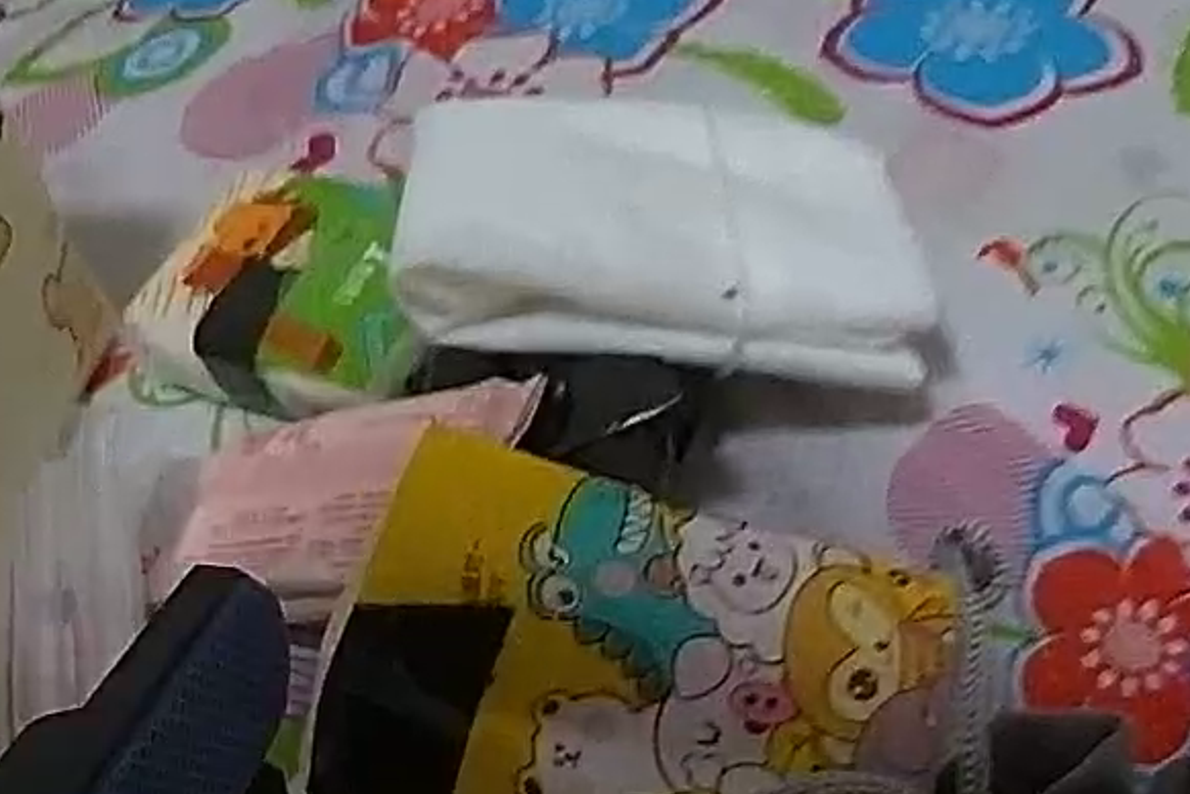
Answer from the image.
Q: For the white cloth at (704, 236) and the yellow cartoon tissue pack at (567, 670), whose distance to the camera is larger?
A: The white cloth.
Q: How long is the white cloth at (704, 236), measured along its longest visible side?
A: 0.085 m.
Q: Can you estimate how far the white cloth at (704, 236) is from the yellow cartoon tissue pack at (567, 670)?
A: 0.082 m.
